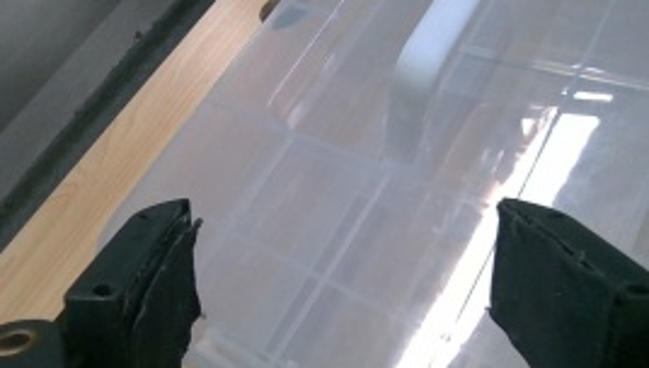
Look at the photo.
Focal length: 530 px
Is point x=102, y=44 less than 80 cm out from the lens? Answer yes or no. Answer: no
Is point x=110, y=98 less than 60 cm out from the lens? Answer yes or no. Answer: no
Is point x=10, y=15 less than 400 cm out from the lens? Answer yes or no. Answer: yes
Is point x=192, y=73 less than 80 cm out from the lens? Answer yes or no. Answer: yes
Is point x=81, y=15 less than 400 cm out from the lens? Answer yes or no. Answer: yes
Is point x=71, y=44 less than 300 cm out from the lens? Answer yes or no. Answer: yes
